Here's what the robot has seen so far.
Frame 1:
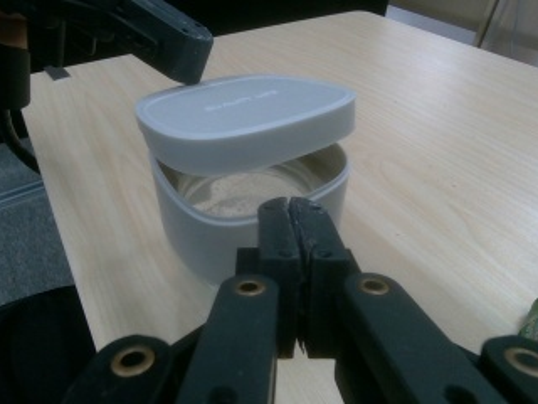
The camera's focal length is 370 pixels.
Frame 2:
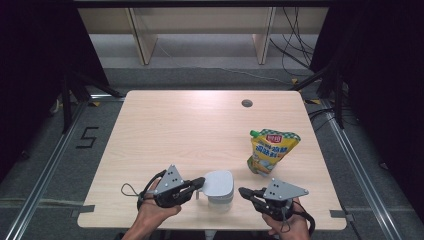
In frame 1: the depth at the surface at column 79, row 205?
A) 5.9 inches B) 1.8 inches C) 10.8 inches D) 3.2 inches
C)
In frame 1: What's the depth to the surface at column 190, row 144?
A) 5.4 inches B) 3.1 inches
A)
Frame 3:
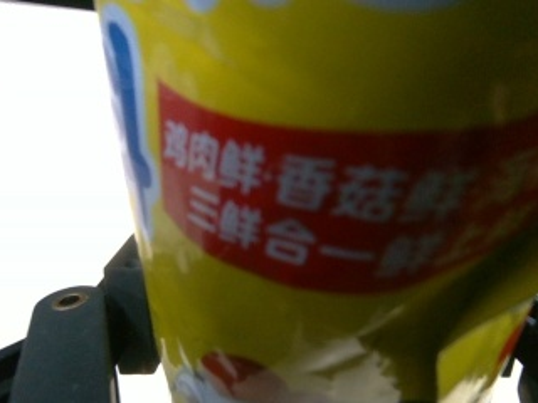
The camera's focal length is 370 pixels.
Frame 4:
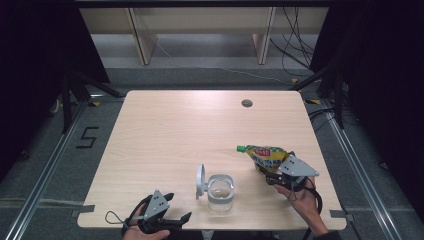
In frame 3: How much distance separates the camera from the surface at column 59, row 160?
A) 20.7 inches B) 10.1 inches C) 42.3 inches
B)
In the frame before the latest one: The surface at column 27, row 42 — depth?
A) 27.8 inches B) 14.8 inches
B)
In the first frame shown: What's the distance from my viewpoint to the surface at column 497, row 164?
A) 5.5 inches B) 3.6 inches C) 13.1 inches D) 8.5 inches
C)
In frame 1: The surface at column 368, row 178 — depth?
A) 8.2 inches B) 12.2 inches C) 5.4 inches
B)
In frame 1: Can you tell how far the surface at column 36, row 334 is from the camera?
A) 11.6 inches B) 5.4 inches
A)
